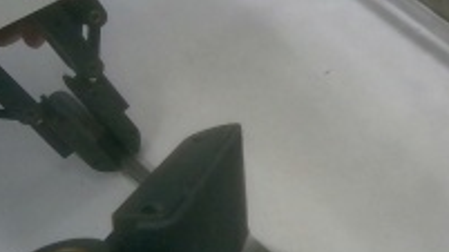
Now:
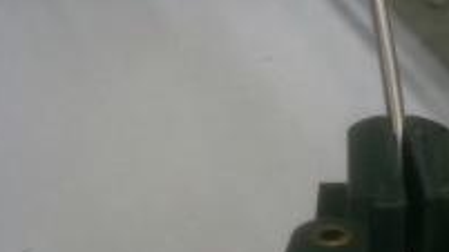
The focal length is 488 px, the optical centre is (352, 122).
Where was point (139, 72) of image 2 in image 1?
[210, 102]
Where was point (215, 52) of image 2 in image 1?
[276, 74]
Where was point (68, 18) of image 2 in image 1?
[138, 65]
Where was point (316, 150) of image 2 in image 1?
[387, 148]
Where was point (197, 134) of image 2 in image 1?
[273, 149]
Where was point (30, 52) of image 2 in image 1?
hidden
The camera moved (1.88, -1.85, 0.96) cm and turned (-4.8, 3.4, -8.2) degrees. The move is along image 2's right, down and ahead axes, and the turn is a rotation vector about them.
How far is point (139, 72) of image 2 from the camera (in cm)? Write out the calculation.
In image 1: (210, 102)
Lens distortion: small
With the camera's turn undone = (210, 102) rotated by (4.8, -3.4, 8.2) degrees = (184, 37)
Shift in x = 184 − 139 = 45 px
Pixels from centre = 184 − 352 = -168 px
Depth = (focal length × move right − pixels from centre × move ahead) / shift = (488 × 1.88 − (-168) × 0.96) / 45 = (917.44 − (-161.28)) / 45 = 1078.72 / 45 = 24.0 cm
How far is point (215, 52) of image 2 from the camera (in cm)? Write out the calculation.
In image 1: (276, 74)
Lens distortion: small
With the camera's turn undone = (276, 74) rotated by (4.8, -3.4, 8.2) degrees = (256, 19)
Shift in x = 256 − 215 = 41 px
Pixels from centre = 256 − 352 = -96 px
Depth = (focal length × move right − pixels from centre × move ahead) / shift = (488 × 1.88 − (-96) × 0.96) / 41 = (917.44 − (-92.16)) / 41 = 1009.6 / 41 = 24.6 cm
